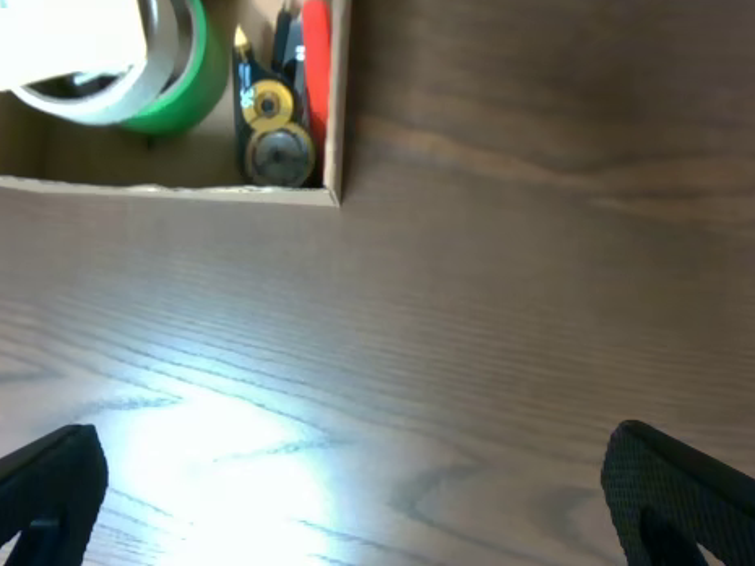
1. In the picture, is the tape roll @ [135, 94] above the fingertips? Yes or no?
Yes
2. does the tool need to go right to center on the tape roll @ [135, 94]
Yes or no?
No
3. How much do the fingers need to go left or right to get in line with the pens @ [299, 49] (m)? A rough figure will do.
0.03m to the left
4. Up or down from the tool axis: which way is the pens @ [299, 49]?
Up
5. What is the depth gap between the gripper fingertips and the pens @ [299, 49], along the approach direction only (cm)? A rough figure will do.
26cm
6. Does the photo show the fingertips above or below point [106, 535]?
Above
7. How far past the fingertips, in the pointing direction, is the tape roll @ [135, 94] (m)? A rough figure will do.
0.20m
